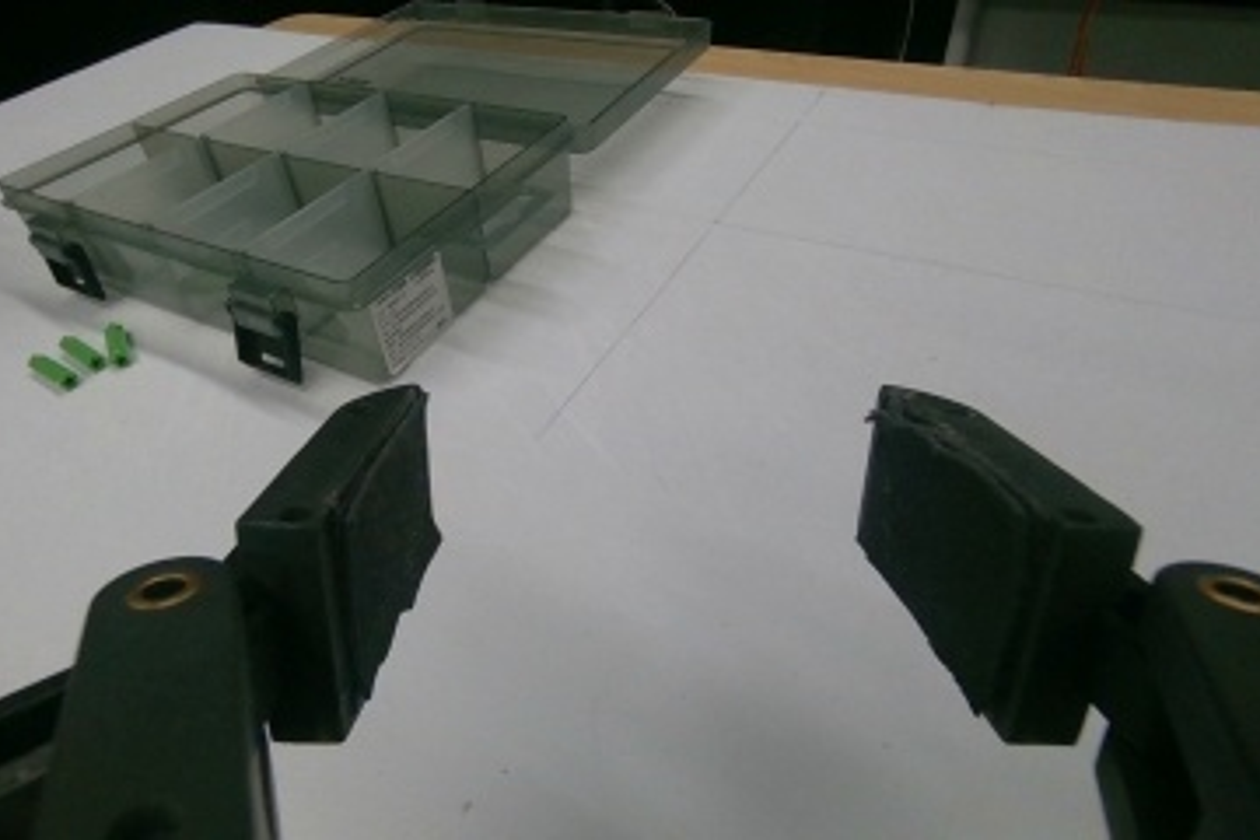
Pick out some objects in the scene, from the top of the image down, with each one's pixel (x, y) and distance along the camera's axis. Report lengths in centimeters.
- clear plastic compartment box: [344, 204]; 27.3 cm
- small green cylinder: [117, 341]; 27.6 cm
- small green cylinder: [47, 369]; 26.9 cm

